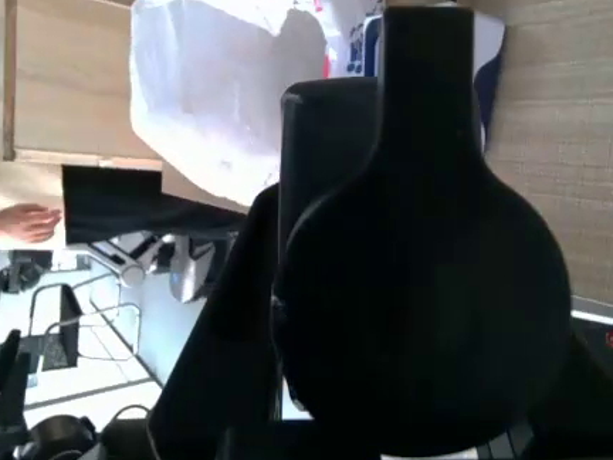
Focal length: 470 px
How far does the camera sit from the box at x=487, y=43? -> Estimated at 33.1cm.
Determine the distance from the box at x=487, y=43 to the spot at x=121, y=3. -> roughly 70.0cm
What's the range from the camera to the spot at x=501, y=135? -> Close to 36.1cm.
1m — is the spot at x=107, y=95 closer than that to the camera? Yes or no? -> yes
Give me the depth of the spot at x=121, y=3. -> Close to 80.1cm.
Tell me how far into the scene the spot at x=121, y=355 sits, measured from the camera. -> I'd estimate 302.2cm.
